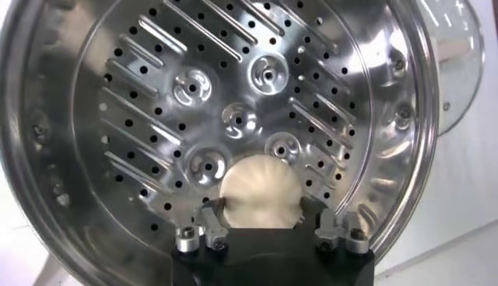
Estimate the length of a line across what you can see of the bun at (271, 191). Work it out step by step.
Physical size ≈ 7.7 cm
Edge pixels: (219, 191), (302, 191)
Size in pixels = 302 − 219 = 83 px
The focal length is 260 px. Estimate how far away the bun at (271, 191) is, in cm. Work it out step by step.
Depth = focal length × physical size / size in pixels = 260 × 7.7 / 83 = 24.1 cm
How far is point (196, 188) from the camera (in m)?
0.238
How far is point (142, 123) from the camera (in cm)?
21.9
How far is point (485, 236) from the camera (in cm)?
46.5
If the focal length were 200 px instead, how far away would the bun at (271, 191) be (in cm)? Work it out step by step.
Depth = focal length × physical size / size in pixels = 200 × 7.7 / 83 = 18.6 cm
